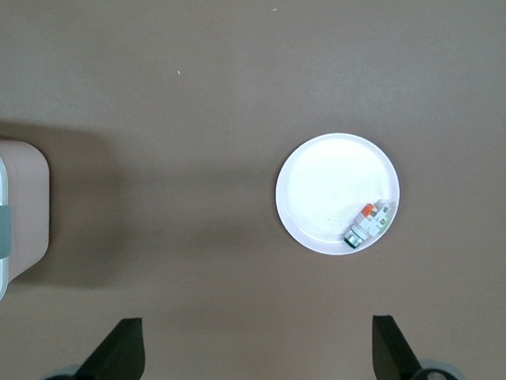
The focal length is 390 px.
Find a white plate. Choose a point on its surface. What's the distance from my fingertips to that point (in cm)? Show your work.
Where the fingertips would meet: pixel (257, 324), depth ≈ 16.4 cm
White plate: pixel (337, 173), depth ≈ 59.1 cm
Forward = object depth - fingertip depth = 59.1 - 16.4 = 42.7 cm
Right of the fingertips ≈ 9.3 cm
Down from the fingertips ≈ -7.4 cm
Straight-line distance = sqrt(forward^2 + right^2 + down^2) = sqrt(42.7^2 + 9.3^2 + (-7.4)^2) = 44.3 cm
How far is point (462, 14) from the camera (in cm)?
55.7
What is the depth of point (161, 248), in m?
0.616
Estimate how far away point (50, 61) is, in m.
0.579
